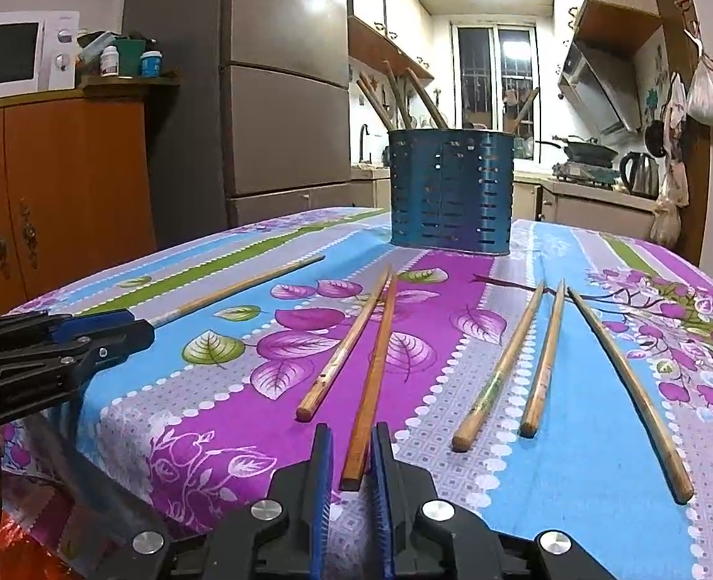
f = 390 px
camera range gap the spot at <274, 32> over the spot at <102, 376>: 71 cm.
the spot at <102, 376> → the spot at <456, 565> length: 20 cm.
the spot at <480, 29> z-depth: 285 cm.
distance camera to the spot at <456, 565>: 6 cm.
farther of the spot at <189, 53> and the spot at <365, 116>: The spot at <365, 116>.
